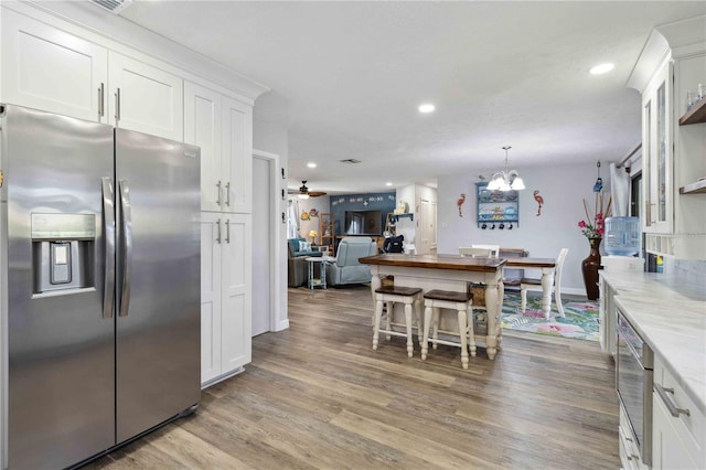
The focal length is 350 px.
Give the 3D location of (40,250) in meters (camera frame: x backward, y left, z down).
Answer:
(-1.60, 1.43, 0.07)

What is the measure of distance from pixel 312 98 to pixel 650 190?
2.74m

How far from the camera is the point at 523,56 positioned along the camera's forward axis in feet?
7.87

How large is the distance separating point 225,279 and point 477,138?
3578 mm

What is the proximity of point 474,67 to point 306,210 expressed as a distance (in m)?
10.1

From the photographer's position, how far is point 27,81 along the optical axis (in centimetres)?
167

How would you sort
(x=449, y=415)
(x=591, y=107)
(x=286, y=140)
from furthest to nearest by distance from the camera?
(x=286, y=140) → (x=591, y=107) → (x=449, y=415)

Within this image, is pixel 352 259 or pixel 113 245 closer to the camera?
pixel 113 245

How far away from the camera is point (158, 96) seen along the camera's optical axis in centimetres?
225

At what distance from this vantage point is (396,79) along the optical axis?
9.10 feet

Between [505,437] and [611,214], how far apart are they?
17.8 feet

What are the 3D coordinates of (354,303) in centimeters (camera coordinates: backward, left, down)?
(-561, -3, 111)

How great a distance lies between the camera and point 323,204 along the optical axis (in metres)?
12.8

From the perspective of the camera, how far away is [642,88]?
8.72 ft

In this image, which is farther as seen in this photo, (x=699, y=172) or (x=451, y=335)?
(x=451, y=335)

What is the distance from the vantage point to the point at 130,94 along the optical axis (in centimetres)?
210

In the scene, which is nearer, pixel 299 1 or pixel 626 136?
pixel 299 1

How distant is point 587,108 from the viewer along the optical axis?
11.3 ft

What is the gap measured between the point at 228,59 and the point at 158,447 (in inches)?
98.1

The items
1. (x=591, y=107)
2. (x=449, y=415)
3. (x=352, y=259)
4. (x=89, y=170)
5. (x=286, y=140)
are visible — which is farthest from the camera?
(x=352, y=259)

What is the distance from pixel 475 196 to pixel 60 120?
6989 millimetres

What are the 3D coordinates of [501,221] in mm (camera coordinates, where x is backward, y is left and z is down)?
(-7102, -3021, -281)

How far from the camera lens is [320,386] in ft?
8.84
